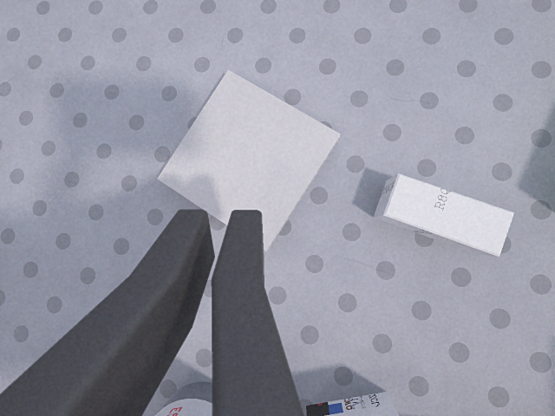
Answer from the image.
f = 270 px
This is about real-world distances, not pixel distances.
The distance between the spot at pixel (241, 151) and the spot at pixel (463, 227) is 11.1 cm.
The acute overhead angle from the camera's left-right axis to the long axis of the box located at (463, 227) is 21 deg.
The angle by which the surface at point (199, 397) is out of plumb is 1 deg.
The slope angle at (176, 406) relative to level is 89 deg.
